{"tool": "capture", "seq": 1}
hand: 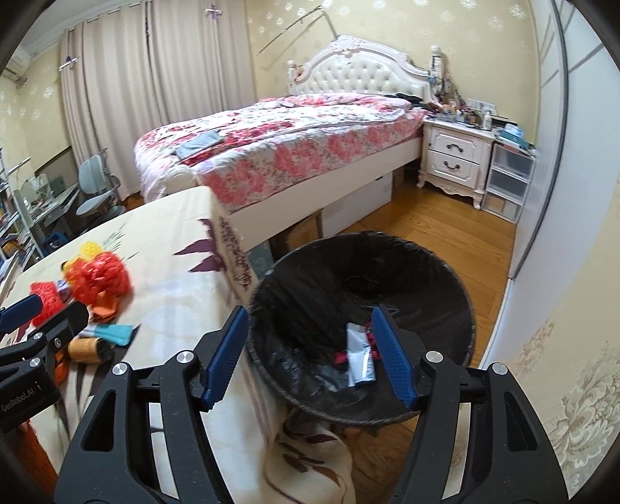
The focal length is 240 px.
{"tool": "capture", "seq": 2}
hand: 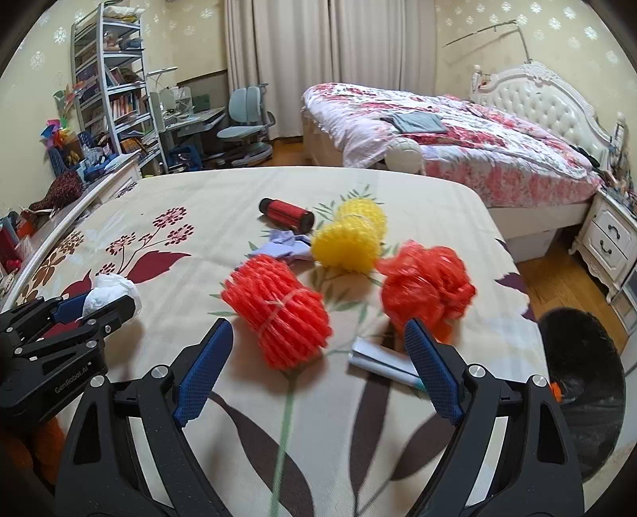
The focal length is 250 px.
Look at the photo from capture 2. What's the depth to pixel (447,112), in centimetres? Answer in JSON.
{"value_cm": 103.6}
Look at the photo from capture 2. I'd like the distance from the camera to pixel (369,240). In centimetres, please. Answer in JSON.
{"value_cm": 17.7}
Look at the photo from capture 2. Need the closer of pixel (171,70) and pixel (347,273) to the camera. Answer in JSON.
{"value": "pixel (347,273)"}
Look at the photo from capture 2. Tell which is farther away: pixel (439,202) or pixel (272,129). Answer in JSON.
{"value": "pixel (272,129)"}
